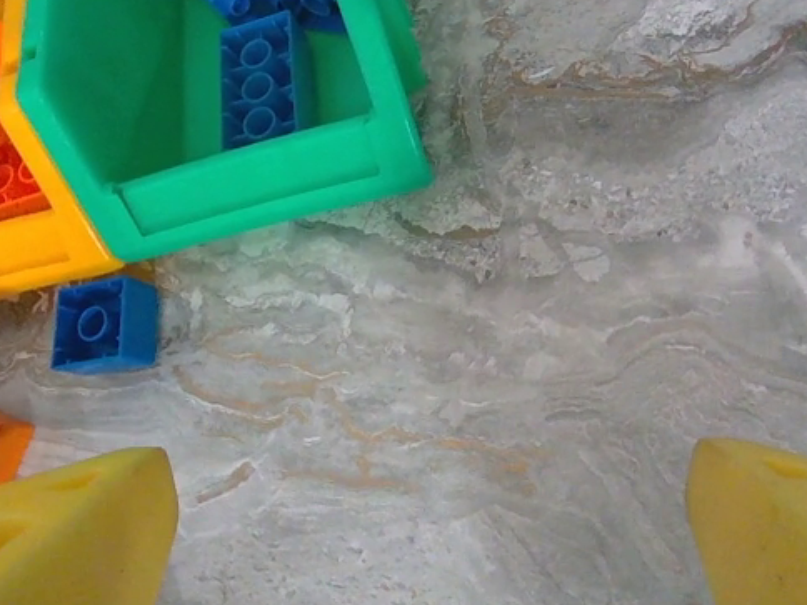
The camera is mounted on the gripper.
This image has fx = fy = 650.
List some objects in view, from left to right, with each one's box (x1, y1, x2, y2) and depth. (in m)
blue toy brick: [52, 275, 158, 373]; 0.241 m
blue toy brick: [220, 12, 315, 150]; 0.259 m

